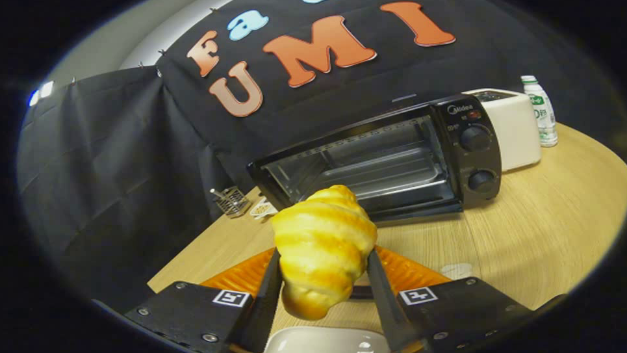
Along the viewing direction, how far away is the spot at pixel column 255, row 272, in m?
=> approx. 0.101m
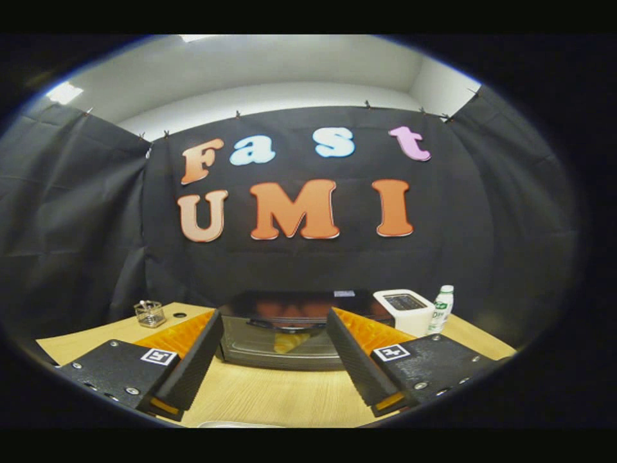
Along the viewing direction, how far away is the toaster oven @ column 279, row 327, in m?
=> approx. 0.342m
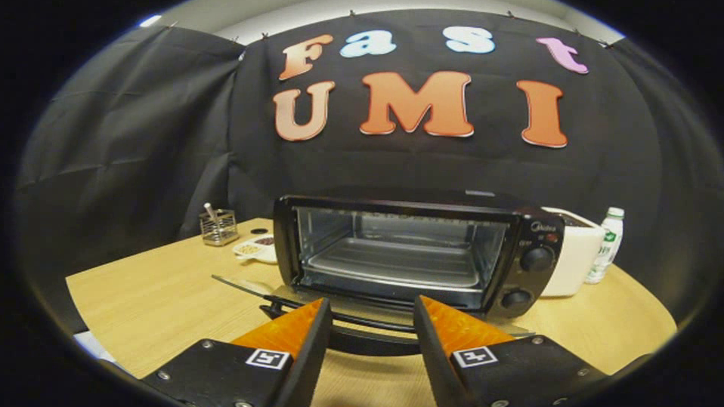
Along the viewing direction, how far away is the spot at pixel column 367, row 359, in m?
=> approx. 0.224m
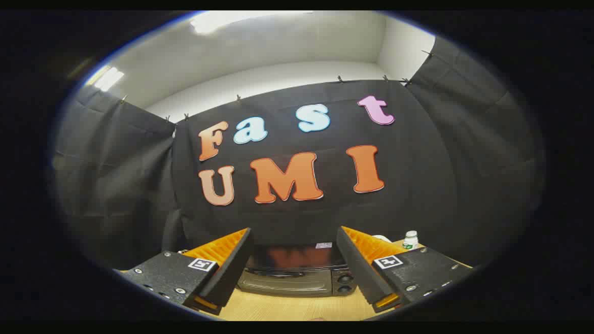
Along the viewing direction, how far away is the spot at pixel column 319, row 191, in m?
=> approx. 0.865m
